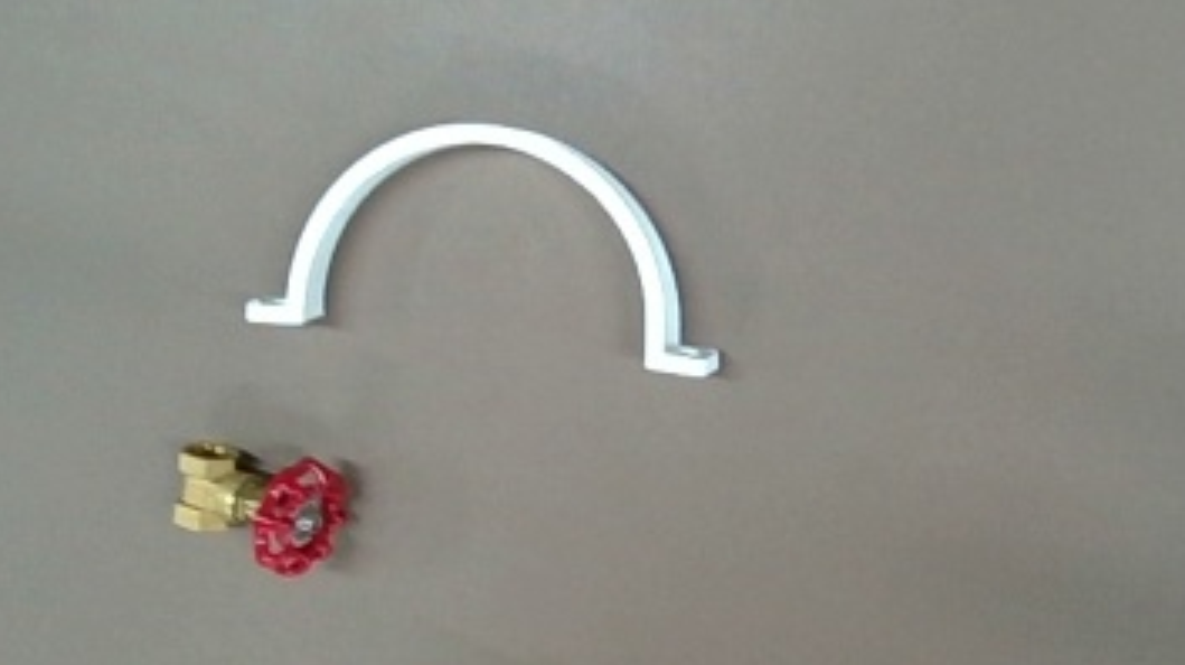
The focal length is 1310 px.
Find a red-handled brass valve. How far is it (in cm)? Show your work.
Pixel: (297, 502)
Edge pixels: (182, 497), (341, 524)
Span in the image = sqrt((341 - 182)^2 + (524 - 497)^2) = 161 px
Real span ≈ 7.1 cm
Depth = focal length * real span / span in the image = 1310 * 7.1 / 161 = 57.8 cm
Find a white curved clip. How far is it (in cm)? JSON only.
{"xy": [303, 300], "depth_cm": 54.6}
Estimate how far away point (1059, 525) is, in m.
0.55
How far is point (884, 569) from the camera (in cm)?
56.3
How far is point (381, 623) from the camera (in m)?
0.60
